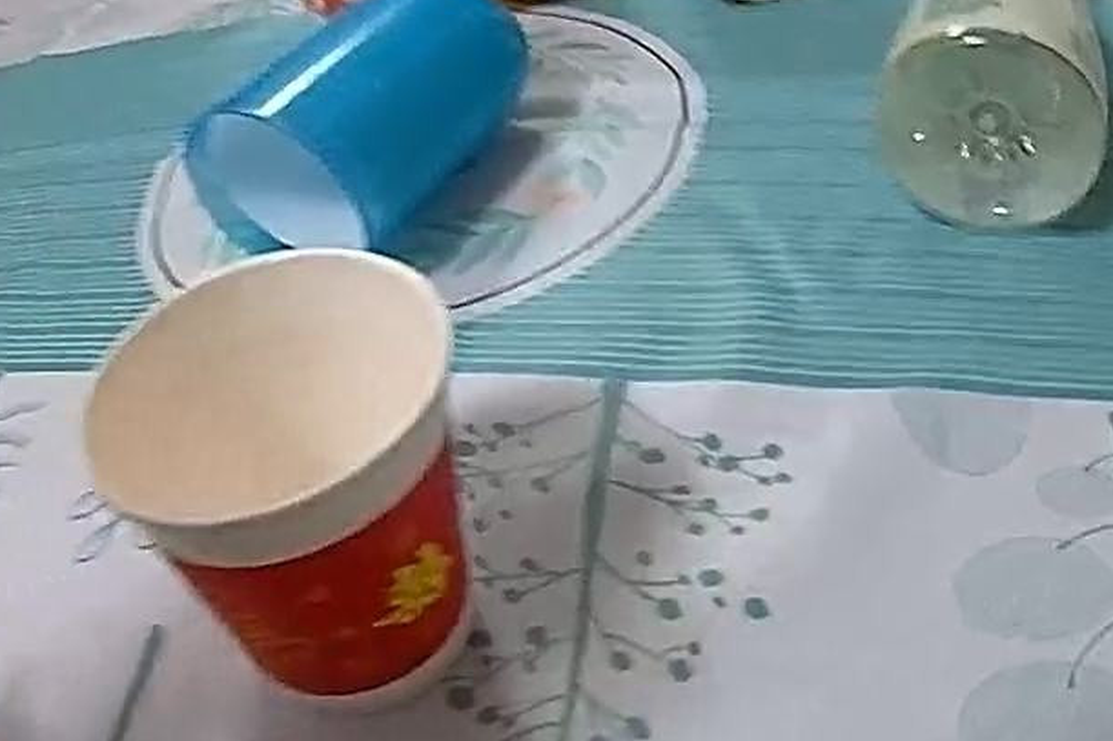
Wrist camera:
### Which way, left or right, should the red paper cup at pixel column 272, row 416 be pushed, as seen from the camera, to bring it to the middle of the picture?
right

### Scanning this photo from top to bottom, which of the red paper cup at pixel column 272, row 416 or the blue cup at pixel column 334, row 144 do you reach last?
the red paper cup

